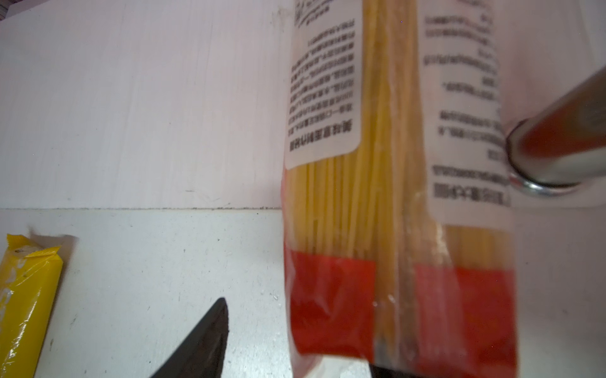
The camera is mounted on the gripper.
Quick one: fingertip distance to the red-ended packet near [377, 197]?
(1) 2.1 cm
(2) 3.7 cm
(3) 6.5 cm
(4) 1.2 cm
3
